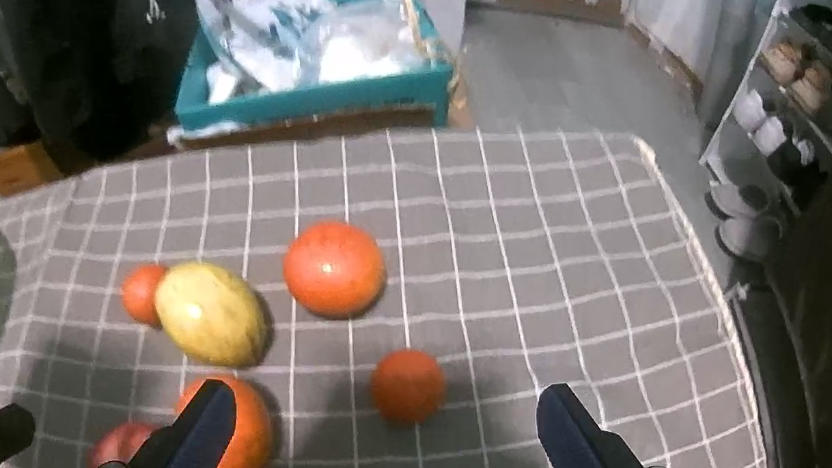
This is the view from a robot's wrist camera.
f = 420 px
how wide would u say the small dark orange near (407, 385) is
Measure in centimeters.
4.5 centimeters, roughly.
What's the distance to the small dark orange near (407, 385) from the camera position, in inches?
About 9.2 inches from the camera.
